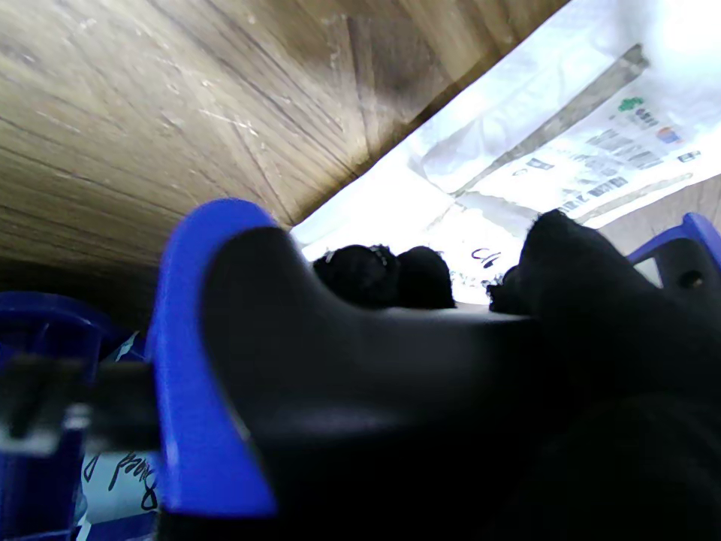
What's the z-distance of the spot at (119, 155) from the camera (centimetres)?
The spot at (119, 155) sits about 14.5cm away.
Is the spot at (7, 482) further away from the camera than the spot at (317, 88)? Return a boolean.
True
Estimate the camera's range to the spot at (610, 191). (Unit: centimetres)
That's 17.7cm.
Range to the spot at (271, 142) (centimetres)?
Looks like 14.9cm.
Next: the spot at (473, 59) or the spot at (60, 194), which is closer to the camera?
Should be the spot at (473, 59).
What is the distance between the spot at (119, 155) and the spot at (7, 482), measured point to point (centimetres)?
They're about 12.1cm apart.
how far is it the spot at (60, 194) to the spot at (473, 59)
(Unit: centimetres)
15.0cm or so.
